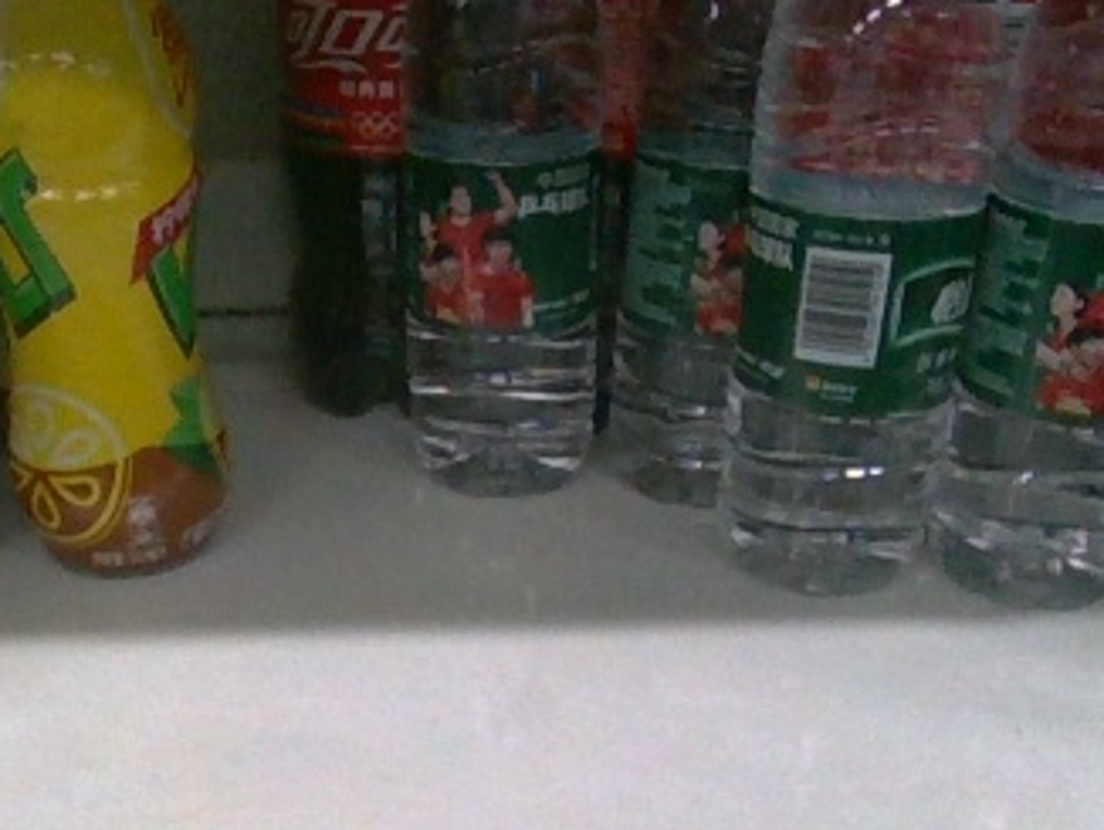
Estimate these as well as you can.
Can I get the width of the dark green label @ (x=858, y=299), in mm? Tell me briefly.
The true width of the dark green label @ (x=858, y=299) is 57 mm.
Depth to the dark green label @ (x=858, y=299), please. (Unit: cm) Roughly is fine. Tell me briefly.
The camera is separated from the dark green label @ (x=858, y=299) by 36 cm.
